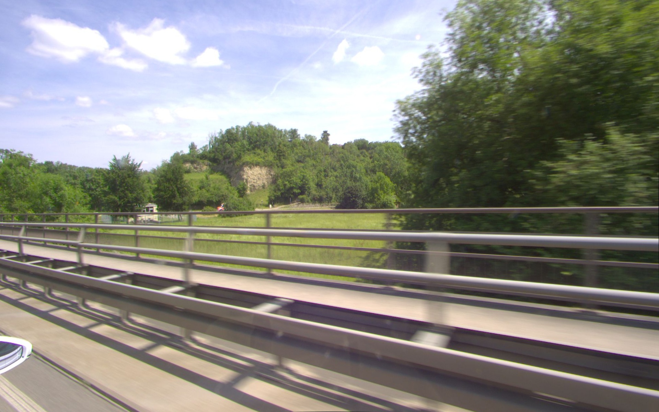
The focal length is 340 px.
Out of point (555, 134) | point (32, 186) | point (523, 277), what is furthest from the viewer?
point (32, 186)

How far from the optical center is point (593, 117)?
27.7 ft

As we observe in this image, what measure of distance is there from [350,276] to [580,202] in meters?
18.8

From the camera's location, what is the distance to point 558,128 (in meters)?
9.41

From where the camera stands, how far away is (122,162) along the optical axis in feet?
212

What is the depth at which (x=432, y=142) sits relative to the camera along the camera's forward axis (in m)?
15.1

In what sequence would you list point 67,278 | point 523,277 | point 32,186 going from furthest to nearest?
point 32,186 → point 523,277 → point 67,278

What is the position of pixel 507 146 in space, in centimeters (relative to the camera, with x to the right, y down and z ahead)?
(538, -192, 1020)

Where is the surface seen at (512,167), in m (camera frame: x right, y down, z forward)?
(6.17, -1.44, 11.37)

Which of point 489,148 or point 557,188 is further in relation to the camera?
point 489,148

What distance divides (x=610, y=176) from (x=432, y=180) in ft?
24.0

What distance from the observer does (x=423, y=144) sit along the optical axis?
16.2 metres

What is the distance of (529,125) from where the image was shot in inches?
383

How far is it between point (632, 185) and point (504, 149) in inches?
145

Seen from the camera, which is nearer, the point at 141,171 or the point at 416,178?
the point at 416,178

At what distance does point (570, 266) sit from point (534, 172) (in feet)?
10.1

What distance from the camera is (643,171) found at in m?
6.62

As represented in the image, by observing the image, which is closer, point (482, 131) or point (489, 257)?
point (489, 257)

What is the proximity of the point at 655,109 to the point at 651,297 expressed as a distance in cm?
378

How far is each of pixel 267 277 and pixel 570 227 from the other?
20315 mm

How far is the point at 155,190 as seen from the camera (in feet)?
240

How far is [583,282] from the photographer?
7053 millimetres

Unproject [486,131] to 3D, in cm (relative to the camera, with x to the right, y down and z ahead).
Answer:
(580, -287, 1244)
